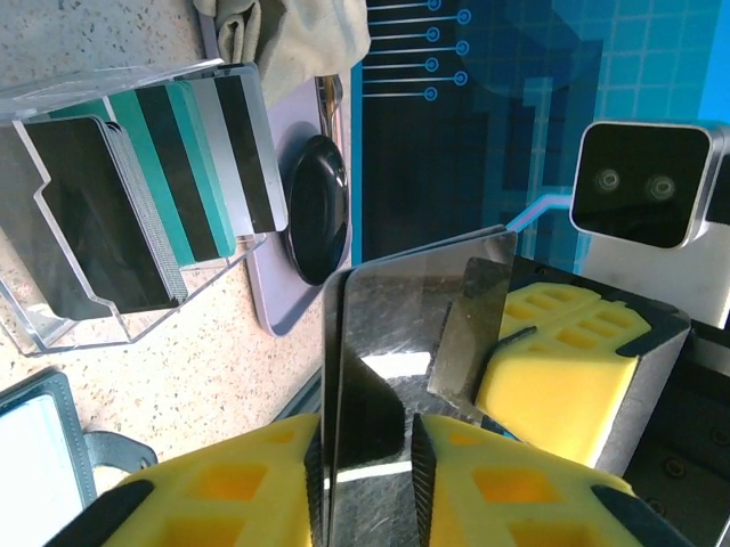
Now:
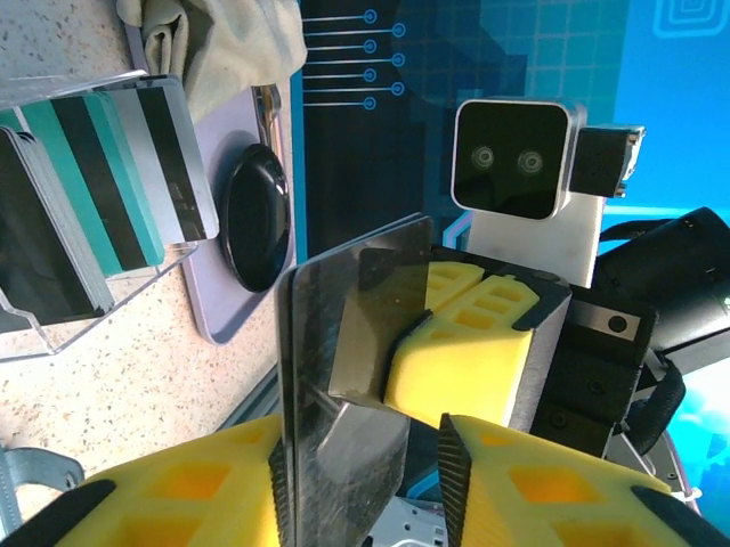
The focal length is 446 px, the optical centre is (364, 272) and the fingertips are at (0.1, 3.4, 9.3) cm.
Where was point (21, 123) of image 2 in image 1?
[108, 113]
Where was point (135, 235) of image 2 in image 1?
[209, 226]
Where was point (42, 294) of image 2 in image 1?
[119, 283]
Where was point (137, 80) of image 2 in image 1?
[215, 69]
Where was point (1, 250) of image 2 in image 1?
[81, 238]
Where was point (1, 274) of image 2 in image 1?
[82, 262]
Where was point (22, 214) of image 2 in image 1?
[99, 203]
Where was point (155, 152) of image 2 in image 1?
[230, 142]
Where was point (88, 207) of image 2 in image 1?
[166, 198]
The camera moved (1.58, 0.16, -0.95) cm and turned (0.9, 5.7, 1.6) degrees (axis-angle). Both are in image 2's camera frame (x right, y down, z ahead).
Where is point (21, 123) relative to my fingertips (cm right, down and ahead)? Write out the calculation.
Match in image 1: (108, 113)
Lens distortion: small, but the parallax is too slight for a reliable depth
Depth by eye ~ 16.9 cm
Right of the camera ~ -13.2 cm
Down from the camera ~ -5.7 cm
Offset = (right, down, depth) - fingertips = (-13.2, -5.7, 16.9) - (0.1, 3.4, 9.3) = (-13.3, -9.1, 7.6) cm
Between the fingers? no
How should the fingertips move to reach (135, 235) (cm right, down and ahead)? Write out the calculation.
Match in image 1: (209, 226)
Lens distortion: small, but the parallax is too slight for a reliable depth
Depth by eye ~ 22.3 cm
Right of the camera ~ -11.6 cm
Down from the camera ~ -1.9 cm
Offset = (right, down, depth) - fingertips = (-11.6, -1.9, 22.3) - (0.1, 3.4, 9.3) = (-11.7, -5.3, 13.0) cm
Between the fingers? no
